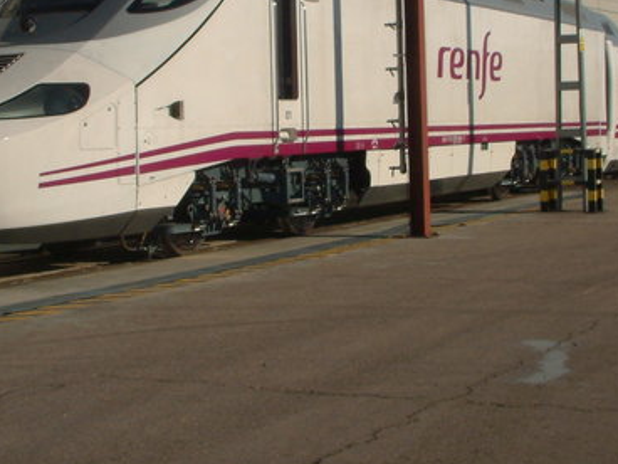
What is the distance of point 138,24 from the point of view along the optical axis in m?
11.4

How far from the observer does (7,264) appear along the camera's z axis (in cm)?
1294

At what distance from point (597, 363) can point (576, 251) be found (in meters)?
5.66

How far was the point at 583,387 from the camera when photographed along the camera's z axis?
636cm

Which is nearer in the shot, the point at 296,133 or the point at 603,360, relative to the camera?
the point at 603,360

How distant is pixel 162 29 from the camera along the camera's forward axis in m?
11.6

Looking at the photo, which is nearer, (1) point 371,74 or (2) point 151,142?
(2) point 151,142

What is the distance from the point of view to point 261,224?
15.7m

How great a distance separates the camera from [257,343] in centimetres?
780

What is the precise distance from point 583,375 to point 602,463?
161 centimetres

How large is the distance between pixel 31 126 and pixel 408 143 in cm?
647

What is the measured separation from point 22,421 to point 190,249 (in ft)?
24.4

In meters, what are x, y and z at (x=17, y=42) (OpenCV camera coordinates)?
(-2.98, -1.94, 11.55)

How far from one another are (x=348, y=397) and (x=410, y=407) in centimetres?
40

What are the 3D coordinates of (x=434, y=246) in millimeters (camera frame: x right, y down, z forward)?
(1484, 166, 13383)

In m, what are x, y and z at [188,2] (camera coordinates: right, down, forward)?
(-1.28, -2.44, 11.91)

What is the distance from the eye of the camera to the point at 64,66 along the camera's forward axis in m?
10.8

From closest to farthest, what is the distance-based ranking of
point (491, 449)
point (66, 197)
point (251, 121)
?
point (491, 449), point (66, 197), point (251, 121)

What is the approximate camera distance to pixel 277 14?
43.5ft

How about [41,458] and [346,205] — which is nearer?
[41,458]

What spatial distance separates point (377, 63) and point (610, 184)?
10814 mm

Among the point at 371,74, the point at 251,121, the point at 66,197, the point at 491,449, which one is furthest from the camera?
the point at 371,74

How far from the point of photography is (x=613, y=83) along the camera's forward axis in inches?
957
